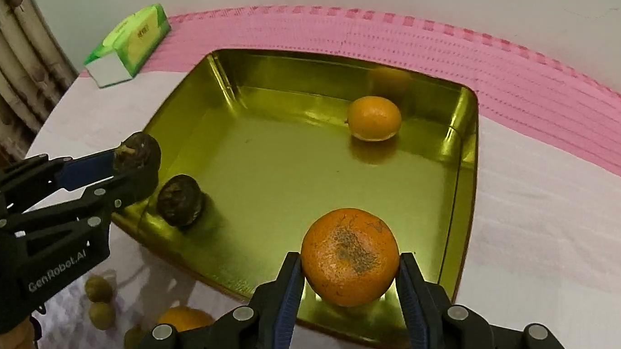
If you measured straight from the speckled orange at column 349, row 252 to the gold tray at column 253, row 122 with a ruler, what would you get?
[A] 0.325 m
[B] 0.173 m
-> B
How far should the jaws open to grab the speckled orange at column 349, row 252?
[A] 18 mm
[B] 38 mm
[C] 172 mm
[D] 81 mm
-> B
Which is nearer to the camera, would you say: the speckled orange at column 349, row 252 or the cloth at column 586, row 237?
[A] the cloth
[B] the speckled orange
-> B
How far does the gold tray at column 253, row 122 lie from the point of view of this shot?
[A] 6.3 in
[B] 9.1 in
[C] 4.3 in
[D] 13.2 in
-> B
